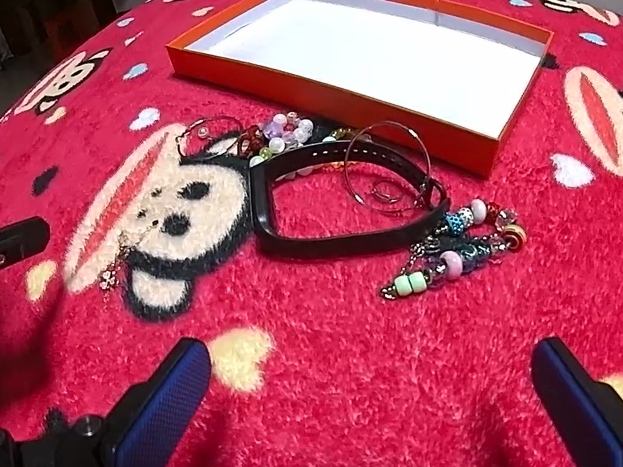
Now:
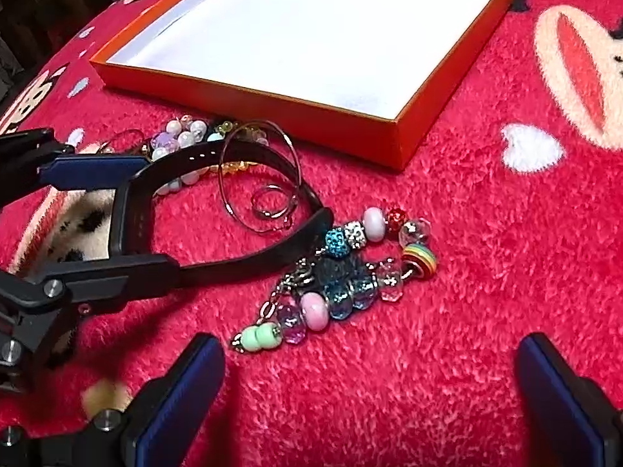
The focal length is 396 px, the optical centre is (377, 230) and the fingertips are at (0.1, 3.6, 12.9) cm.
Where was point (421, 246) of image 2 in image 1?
[516, 226]
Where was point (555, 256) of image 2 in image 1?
[596, 241]
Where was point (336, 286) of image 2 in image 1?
[465, 248]
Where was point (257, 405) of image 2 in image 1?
[409, 336]
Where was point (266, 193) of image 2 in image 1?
[381, 183]
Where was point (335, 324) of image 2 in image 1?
[462, 277]
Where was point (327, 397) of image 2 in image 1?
[465, 326]
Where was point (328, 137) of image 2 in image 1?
[434, 145]
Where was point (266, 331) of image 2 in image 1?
[418, 277]
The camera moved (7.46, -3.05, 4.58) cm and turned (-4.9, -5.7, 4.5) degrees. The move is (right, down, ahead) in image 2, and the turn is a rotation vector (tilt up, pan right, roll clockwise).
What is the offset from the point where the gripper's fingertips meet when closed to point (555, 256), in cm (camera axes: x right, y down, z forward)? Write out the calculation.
Same point in image 1: (596, 241)
Lens distortion: too large to triangulate
Estimated depth ≈ 13.8 cm
Right of the camera ≈ 6.7 cm
Down from the camera ≈ 1.0 cm
Offset = (right, down, depth) - fingertips = (6.7, 1.0, 13.8) - (0.1, 3.6, 12.9) = (6.6, -2.6, 0.9) cm
Is that point where the fingertips would close? no
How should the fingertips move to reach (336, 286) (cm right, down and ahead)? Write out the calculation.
Same point in image 1: (465, 248)
Lens distortion: small
With the camera's turn undone = (465, 248) rotated by (4.9, 5.7, -4.5) degrees = (507, 205)
Parallax in x = 507 - 336 = 171 px
Pixels from centre = 507 - 377 = 130 px
Depth = (focal length * move right - pixels from centre * move ahead) / parallax = (396 * 7.46 - 130 * 4.58) / 171 = (2954.16 - 595.4) / 171 = 2358.76 / 171 = 13.8 cm
Right of the camera = (x - centre x) * depth / focal length = (336 - 377) * 13.8 / 396 = -1.4 cm
Down from the camera = (y - centre y) * depth / focal length = (286 - 230) * 13.8 / 396 = 2.0 cm
Offset = (right, down, depth) - fingertips = (-1.4, 2.0, 13.8) - (0.1, 3.6, 12.9) = (-1.5, -1.6, 0.9) cm
Is that point where the fingertips would close? maybe
